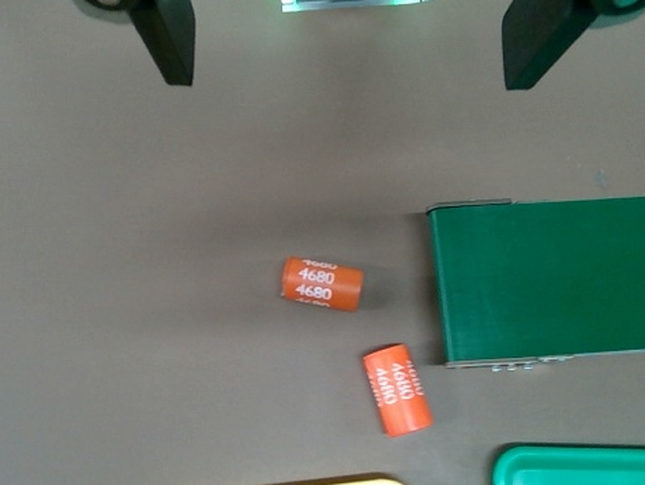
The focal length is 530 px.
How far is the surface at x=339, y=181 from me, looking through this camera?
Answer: About 613 mm.
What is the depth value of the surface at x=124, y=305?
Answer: About 567 mm.
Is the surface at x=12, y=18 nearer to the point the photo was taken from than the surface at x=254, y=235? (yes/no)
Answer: No.
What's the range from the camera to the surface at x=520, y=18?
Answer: About 142 mm.
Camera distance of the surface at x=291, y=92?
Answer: About 652 mm.
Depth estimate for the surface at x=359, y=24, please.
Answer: About 684 mm.
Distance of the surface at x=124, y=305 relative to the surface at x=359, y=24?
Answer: About 448 mm.
